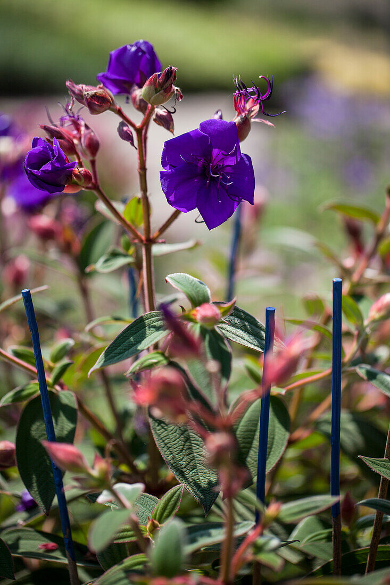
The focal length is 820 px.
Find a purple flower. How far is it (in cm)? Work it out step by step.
Pixel: (208, 172)
Opposite edges: (201, 124), (217, 224)
Apparent span = √((217 − 201)² + (224 − 124)²) = 101 px
Actual span ≈ 8.1 cm
Distance from the camera = focal length × actual span / apparent span = 820 × 8.1 / 101 = 65.8 cm
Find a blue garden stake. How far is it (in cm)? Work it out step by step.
Pixel: (335, 421)
Opposite edges: (335, 573), (337, 278)
Apparent span = √((337 − 335)² + (573 − 278)²) = 295 px
Actual span ≈ 22.3 cm
Distance from the camera = focal length × actual span / apparent span = 820 × 22.3 / 295 = 62.0 cm
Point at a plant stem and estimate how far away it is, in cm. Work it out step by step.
Pixel: (110, 205)
Opposite edges: (89, 160), (138, 241)
Apparent span = √((138 − 89)² + (241 − 160)²) = 95 px
Actual span ≈ 7.4 cm
Distance from the camera = focal length × actual span / apparent span = 820 × 7.4 / 95 = 63.9 cm
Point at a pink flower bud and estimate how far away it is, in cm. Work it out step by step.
Pixel: (164, 395)
Opposite edges: (147, 380), (187, 418)
Apparent span = √((187 − 147)² + (418 − 380)²) = 55 px
Actual span ≈ 3.2 cm
Distance from the camera = focal length × actual span / apparent span = 820 × 3.2 / 55 = 47.7 cm
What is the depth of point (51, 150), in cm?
62.9
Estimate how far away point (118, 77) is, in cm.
69.2
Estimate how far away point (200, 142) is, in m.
0.65
